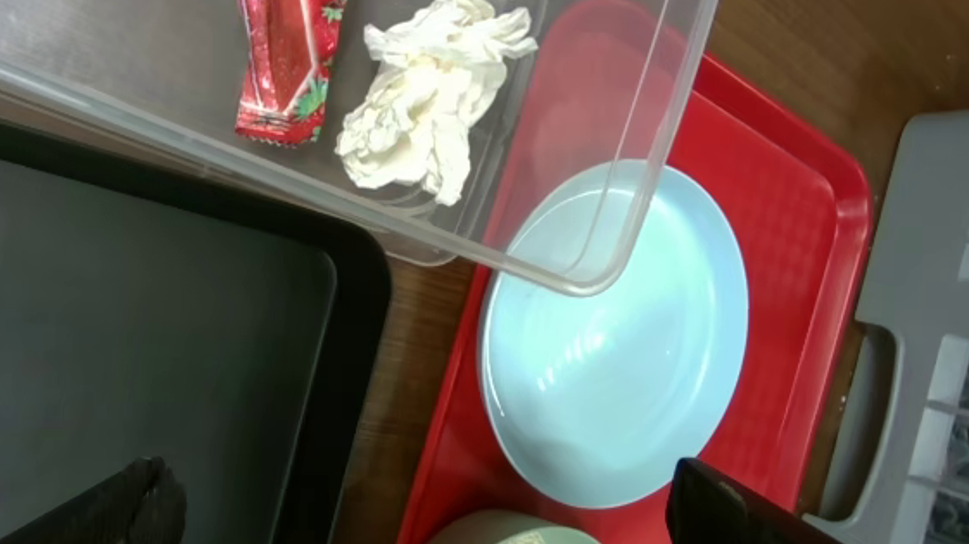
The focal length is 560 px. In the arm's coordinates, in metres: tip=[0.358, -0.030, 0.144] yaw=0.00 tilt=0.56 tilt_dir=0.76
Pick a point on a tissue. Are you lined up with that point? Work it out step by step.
Tissue: at (425, 90)
Going straight down, the gripper lands at: (269, 342)
Offset right in the image ≈ 0.051 m
Offset up in the image ≈ 0.099 m
Image right, in the arm's axes = (cos(yaw), sin(yaw)) = (cos(0.00), sin(0.00)) = (1.000, 0.000)
Image up, in the arm's axes = (-sin(yaw), cos(yaw)) = (0.000, 1.000)
Move = offset right × image right + offset up × image up = 0.051 × (1.000, 0.000) + 0.099 × (0.000, 1.000) = (0.051, 0.099) m
Goal = tip + move = (0.358, -0.030) + (0.051, 0.099) = (0.409, 0.069) m
Length of the move = √(0.051² + 0.099²) = 0.111 m
Lined up (within 0.02 m)? 0.111 ≥ 0.02, so no
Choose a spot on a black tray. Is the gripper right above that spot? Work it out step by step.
Black tray: at (45, 323)
Going straight down, the gripper lands at: (269, 342)
Offset right in the image ≈ -0.079 m
Offset up in the image ≈ 0.012 m
Image right, in the arm's axes = (cos(yaw), sin(yaw)) = (cos(0.00), sin(0.00)) = (1.000, 0.000)
Image up, in the arm's axes = (-sin(yaw), cos(yaw)) = (0.000, 1.000)
Move = offset right × image right + offset up × image up = -0.079 × (1.000, 0.000) + 0.012 × (0.000, 1.000) = (-0.079, 0.012) m
Goal = tip + move = (0.358, -0.030) + (-0.079, 0.012) = (0.279, -0.018) m
Length of the move = √((-0.079)² + 0.012²) = 0.080 m
Lined up (within 0.02 m)? 0.080 ≥ 0.02, so no
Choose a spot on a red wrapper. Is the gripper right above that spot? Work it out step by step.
Red wrapper: at (284, 56)
Going straight down, the gripper lands at: (269, 342)
Offset right in the image ≈ 0.002 m
Offset up in the image ≈ 0.110 m
Image right, in the arm's axes = (cos(yaw), sin(yaw)) = (cos(0.00), sin(0.00)) = (1.000, 0.000)
Image up, in the arm's axes = (-sin(yaw), cos(yaw)) = (0.000, 1.000)
Move = offset right × image right + offset up × image up = 0.002 × (1.000, 0.000) + 0.110 × (0.000, 1.000) = (0.002, 0.110) m
Goal = tip + move = (0.358, -0.030) + (0.002, 0.110) = (0.360, 0.080) m
Length of the move = √(0.002² + 0.110²) = 0.110 m
Lined up (within 0.02 m)? 0.110 ≥ 0.02, so no
